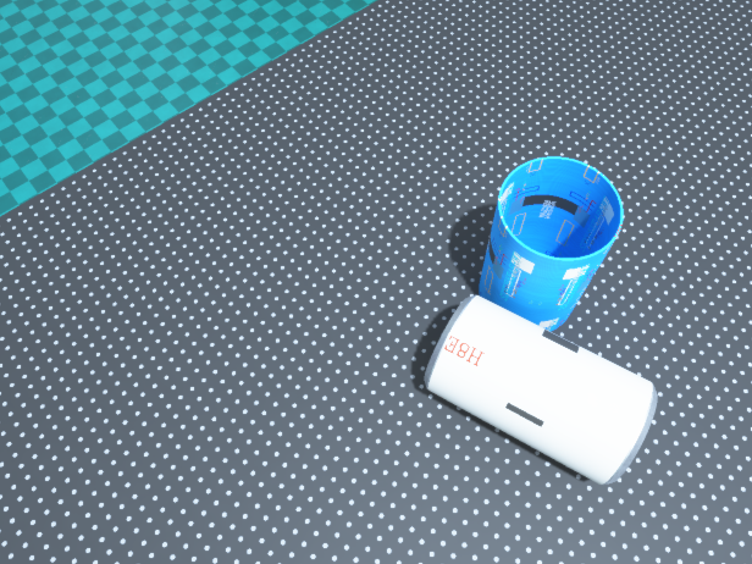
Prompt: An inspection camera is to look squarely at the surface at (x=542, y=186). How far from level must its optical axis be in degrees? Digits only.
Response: 0

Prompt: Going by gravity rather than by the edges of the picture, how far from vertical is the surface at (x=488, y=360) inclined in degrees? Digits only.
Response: 70

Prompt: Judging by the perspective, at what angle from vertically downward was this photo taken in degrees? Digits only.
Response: 27

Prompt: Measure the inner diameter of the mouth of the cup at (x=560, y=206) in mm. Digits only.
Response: 66

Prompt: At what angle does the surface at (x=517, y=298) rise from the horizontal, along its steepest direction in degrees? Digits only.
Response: 90

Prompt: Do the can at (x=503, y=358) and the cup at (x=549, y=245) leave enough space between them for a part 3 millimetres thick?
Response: yes

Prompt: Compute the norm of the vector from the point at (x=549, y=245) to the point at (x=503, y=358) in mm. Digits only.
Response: 122

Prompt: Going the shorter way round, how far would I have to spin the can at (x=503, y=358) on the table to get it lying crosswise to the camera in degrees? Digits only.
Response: 31

